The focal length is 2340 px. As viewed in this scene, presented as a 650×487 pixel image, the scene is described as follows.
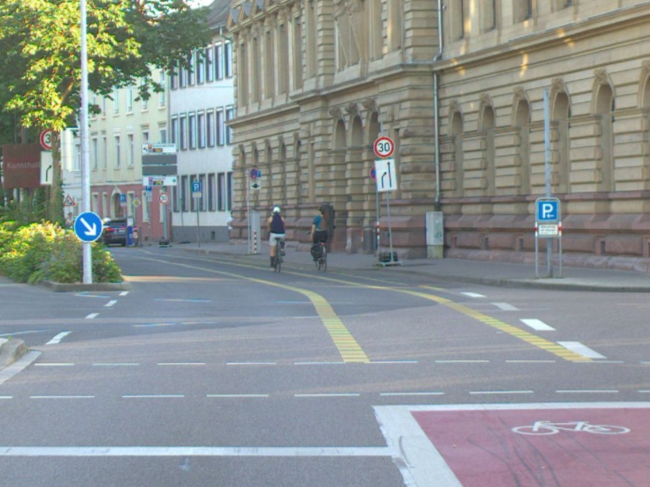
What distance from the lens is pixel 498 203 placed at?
6530 cm

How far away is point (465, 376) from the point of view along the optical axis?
21.0 m

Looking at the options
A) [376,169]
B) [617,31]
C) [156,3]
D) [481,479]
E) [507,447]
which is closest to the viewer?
[481,479]

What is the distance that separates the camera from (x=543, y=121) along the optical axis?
6183cm

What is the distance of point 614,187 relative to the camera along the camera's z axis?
181 feet

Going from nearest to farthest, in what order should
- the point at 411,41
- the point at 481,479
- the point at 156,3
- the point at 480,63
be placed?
1. the point at 481,479
2. the point at 156,3
3. the point at 480,63
4. the point at 411,41

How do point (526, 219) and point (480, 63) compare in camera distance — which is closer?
point (526, 219)

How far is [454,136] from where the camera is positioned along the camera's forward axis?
69572mm

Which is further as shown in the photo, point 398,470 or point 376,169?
point 376,169

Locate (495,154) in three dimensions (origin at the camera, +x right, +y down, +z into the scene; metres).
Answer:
(4.81, -2.51, 66.02)

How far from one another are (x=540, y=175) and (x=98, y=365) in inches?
1582

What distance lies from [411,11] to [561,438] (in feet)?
189

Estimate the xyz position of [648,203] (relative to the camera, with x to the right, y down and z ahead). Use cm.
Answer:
(726, -90, 5264)

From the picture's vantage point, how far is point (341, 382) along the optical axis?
20.5 meters

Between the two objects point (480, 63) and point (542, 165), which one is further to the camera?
point (480, 63)

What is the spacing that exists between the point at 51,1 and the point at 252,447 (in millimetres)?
40880

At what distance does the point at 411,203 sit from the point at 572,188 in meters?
13.8

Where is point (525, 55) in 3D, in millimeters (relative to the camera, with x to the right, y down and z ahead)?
(5365, -4985, 62589)

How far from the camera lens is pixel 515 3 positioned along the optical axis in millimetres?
63349

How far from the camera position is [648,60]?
52.6 meters

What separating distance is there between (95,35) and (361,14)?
80.5 feet

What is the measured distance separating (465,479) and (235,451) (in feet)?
6.59

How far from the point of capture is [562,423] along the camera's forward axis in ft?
54.2
